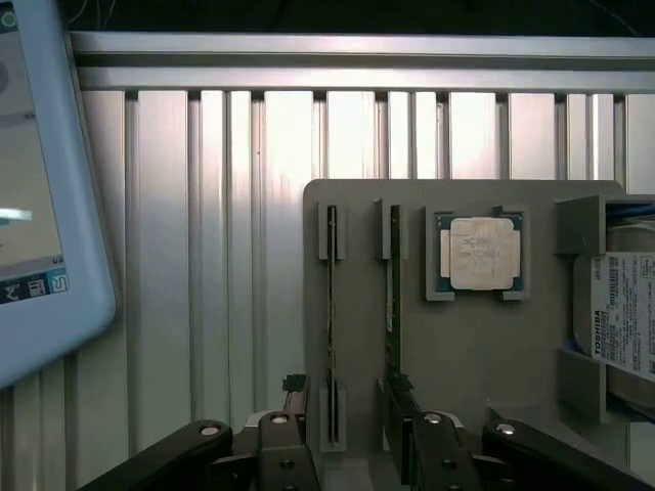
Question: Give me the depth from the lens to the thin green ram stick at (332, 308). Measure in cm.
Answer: 25 centimetres.

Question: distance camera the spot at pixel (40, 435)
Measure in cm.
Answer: 25 centimetres.

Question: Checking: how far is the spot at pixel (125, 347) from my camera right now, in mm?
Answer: 253 millimetres.

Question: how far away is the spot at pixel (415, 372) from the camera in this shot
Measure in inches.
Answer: 10 inches.

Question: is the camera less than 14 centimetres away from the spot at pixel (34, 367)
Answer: No.

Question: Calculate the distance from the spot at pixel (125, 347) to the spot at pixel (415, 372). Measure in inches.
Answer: 7 inches.

